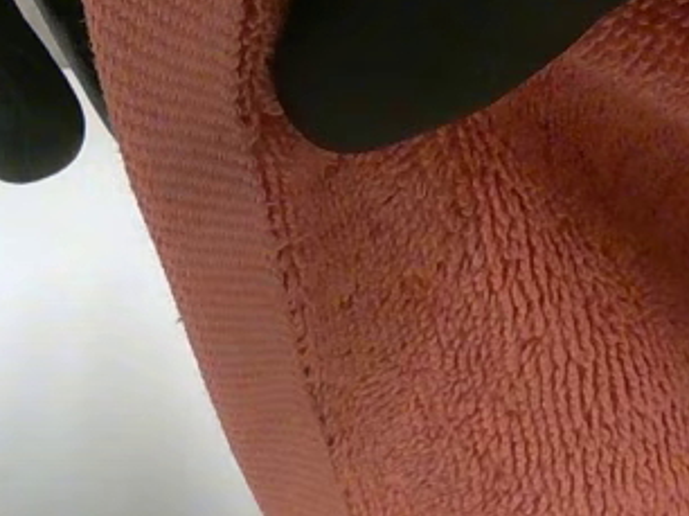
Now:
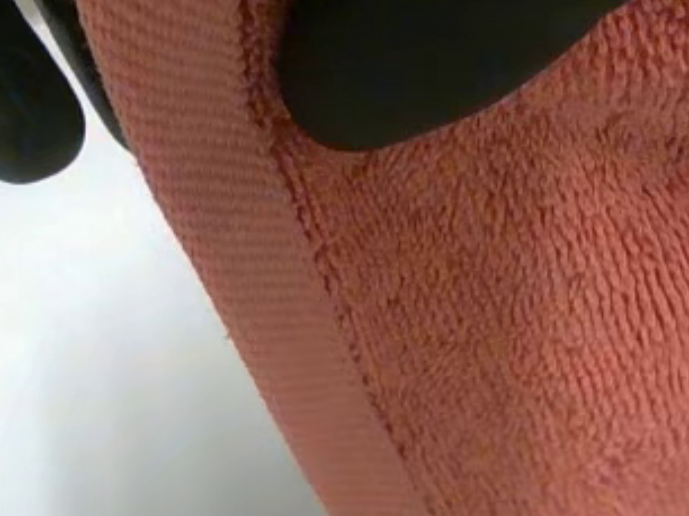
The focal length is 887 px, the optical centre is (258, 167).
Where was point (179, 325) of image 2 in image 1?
[37, 403]
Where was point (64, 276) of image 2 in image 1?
out of view
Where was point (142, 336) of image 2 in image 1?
out of view
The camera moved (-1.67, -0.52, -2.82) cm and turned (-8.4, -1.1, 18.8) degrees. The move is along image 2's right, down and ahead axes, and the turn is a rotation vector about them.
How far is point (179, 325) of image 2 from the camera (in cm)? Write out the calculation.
Same point in image 1: (37, 403)
Lens distortion: small
Without the rotation = (37, 403) rotated by (8.4, 1.1, -18.8) degrees = (125, 323)
Shift in x = 125 - 179 = -54 px
Pixels from centre = 125 - 258 = -133 px
Depth = (focal length * move right - pixels from centre * move ahead) / shift = (887 * (-1.67) - (-133) * (-2.82)) / (-54) = (-1481.29 - 375.06) / (-54) = -1856.35 / (-54) = 34.4 cm
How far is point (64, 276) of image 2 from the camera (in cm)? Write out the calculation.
Same point in image 1: out of view, so can't triangulate
Depth ~ 40.2 cm
